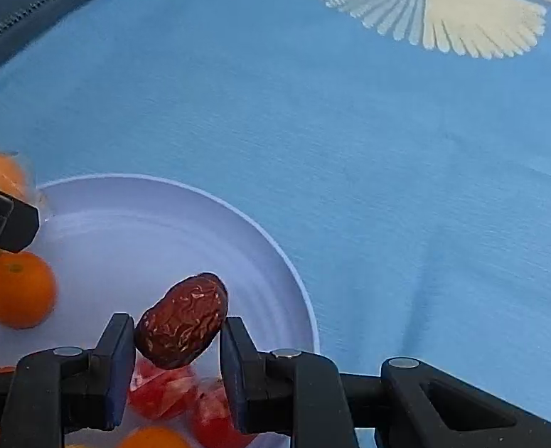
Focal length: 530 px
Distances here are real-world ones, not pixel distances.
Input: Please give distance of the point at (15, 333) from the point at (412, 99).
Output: about 12.3 in
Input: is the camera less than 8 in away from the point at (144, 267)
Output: nope
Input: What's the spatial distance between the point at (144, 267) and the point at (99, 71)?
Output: about 7.5 in
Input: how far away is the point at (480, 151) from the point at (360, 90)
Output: about 3.9 in
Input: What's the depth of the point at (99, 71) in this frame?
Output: about 14.8 in
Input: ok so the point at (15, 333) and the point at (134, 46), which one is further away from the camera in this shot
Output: the point at (134, 46)
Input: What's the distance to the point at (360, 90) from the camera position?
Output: about 15.2 in
